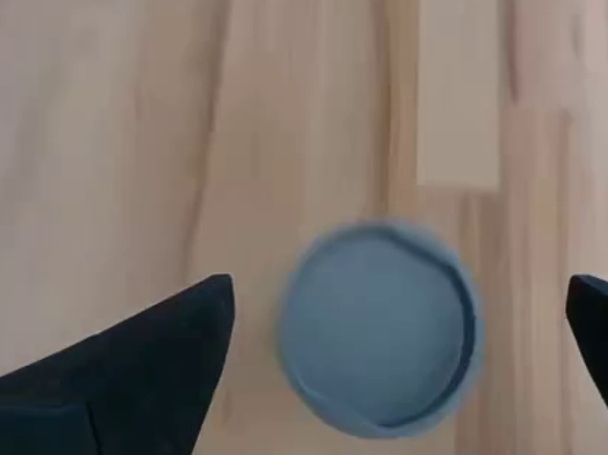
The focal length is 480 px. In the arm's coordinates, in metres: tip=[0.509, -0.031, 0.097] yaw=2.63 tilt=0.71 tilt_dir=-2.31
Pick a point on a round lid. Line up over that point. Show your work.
Round lid: at (380, 326)
Going straight down, the gripper lands at: (369, 314)
Offset right in the picture ~ 0.003 m
Offset up in the picture ~ -0.004 m
Picture right, in the arm's axes = (cos(yaw), sin(yaw)) = (cos(2.63), sin(2.63)) = (-0.872, 0.490)
Picture up, in the arm's axes = (-sin(yaw), cos(yaw)) = (-0.490, -0.872)
Move = offset right * picture right + offset up * picture up = 0.003 * (-0.872, 0.490) + (-0.004) * (-0.490, -0.872) = (-0.001, 0.005) m
Target = tip + move = (0.509, -0.031) + (-0.001, 0.005) = (0.508, -0.026) m
Distance to move = sqrt((-0.001)**2 + 0.005**2) = 0.005 m
Lined up already (within 0.02 m)? 0.005 < 0.02, so yes
